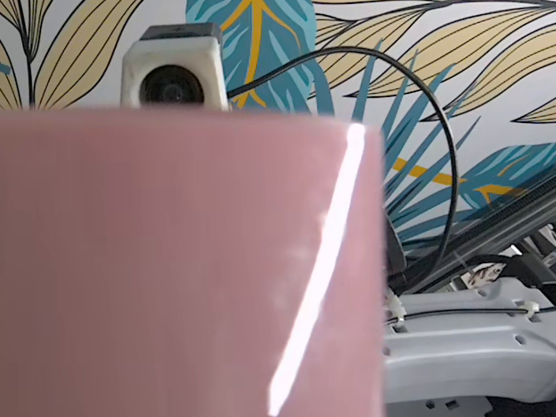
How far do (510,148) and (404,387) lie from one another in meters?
0.488

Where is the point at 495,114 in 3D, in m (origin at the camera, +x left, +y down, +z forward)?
(-0.243, -0.110, 0.743)

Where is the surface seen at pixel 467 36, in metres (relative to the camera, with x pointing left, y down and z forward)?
(-0.196, -0.182, 0.670)

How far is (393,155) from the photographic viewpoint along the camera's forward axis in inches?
29.20

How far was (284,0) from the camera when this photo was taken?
1.907 ft

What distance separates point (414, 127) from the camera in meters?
0.726

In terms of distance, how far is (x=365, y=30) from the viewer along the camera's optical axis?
0.630m

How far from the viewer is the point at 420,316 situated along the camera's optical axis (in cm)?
40.3

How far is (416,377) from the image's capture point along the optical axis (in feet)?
1.231

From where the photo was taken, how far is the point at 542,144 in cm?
79.2

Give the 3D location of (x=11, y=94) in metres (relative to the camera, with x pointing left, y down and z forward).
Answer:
(0.297, -0.119, 0.540)

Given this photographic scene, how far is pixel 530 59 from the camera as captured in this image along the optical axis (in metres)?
0.713

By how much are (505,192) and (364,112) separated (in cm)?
24.0

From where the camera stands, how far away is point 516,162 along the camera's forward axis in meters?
0.797
